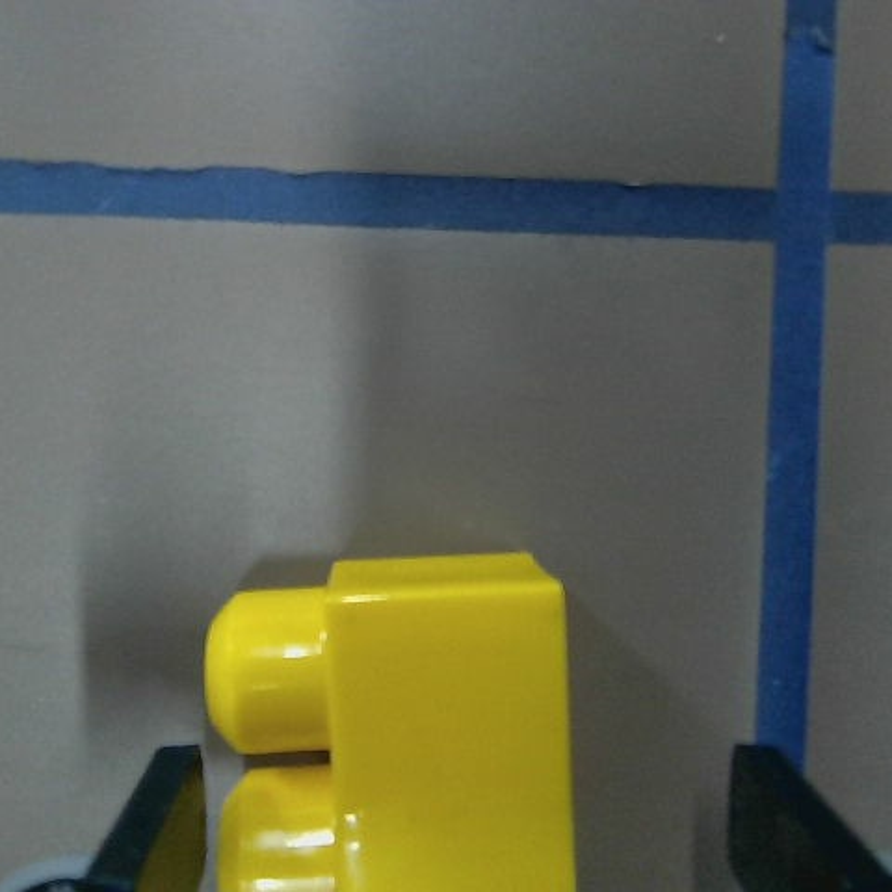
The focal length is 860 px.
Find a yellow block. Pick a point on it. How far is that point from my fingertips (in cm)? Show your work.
Where the fingertips would meet: at (473, 758), depth ≈ 16.0 cm
Yellow block: at (420, 668), depth ≈ 13.5 cm
Ahead = object depth − fingertip depth = 13.5 − 16.0 = -2.5 cm
Right of the fingertips ≈ -1.0 cm
Down from the fingertips ≈ -2.3 cm
Straight-line distance = √(ahead² + right² + down²) = √((-2.5)² + (-1.0)² + (-2.3)²) = 3.5 cm
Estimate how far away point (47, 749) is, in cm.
16.2
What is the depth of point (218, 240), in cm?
16.0
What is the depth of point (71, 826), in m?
0.163
